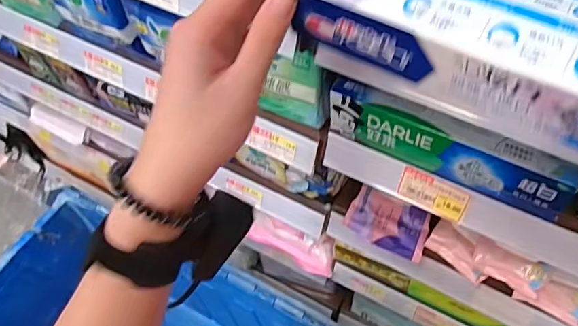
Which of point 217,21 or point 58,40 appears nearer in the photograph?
point 217,21

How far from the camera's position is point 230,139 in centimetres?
27.7

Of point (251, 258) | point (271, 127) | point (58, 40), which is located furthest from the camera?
point (251, 258)

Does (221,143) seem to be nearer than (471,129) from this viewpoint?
Yes

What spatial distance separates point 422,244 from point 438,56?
14.84 inches

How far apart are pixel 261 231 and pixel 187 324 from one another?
0.387 m

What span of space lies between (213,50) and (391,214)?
400 mm

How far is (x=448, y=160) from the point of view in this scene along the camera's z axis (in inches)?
16.74

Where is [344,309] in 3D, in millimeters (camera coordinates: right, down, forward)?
(125, 323, 1016)

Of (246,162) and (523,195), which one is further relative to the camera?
(246,162)

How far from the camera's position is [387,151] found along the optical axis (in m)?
0.463

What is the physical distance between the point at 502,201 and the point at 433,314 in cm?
34.7

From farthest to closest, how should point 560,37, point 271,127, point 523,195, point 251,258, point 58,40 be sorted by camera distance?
point 251,258
point 58,40
point 271,127
point 523,195
point 560,37

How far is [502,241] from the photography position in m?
0.473

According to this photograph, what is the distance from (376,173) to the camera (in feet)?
1.595

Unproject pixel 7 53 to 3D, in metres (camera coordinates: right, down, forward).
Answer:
(-0.494, -0.193, 0.918)

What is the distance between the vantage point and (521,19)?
0.216m

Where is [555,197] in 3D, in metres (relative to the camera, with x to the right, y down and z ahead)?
(0.232, 0.029, 0.382)

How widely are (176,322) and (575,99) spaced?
40.03 inches

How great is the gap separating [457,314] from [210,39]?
576mm

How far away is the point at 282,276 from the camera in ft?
3.540

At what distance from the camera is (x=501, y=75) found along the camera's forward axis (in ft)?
0.717

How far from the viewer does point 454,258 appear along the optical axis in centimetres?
55.5
